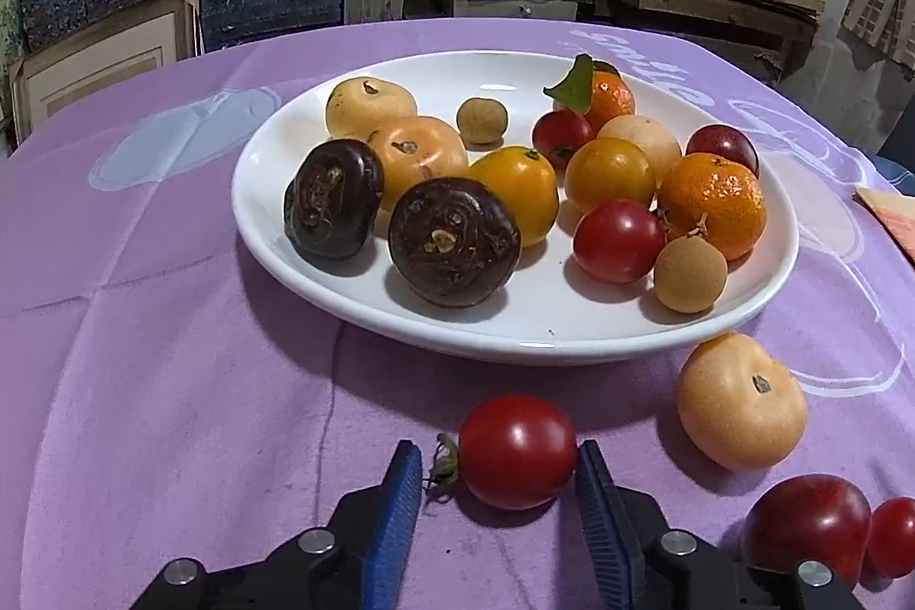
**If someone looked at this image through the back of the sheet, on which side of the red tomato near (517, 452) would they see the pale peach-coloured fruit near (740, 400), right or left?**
left

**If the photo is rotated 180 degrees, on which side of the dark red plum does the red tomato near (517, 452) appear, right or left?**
right

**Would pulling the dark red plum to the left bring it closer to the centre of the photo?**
yes

